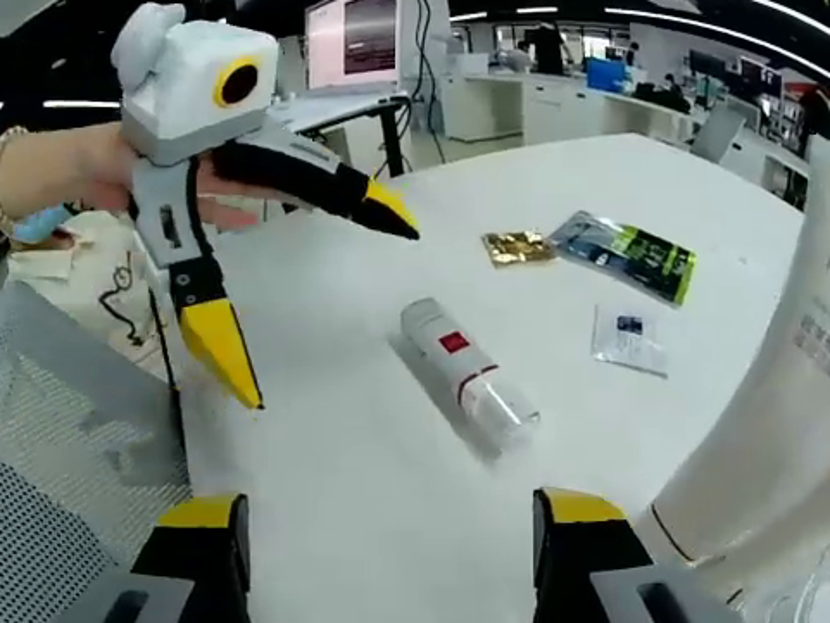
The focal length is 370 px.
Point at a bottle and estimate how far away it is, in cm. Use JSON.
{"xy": [489, 399], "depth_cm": 19.3}
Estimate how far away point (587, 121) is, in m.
1.925
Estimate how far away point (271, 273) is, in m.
0.387
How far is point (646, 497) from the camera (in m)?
0.151
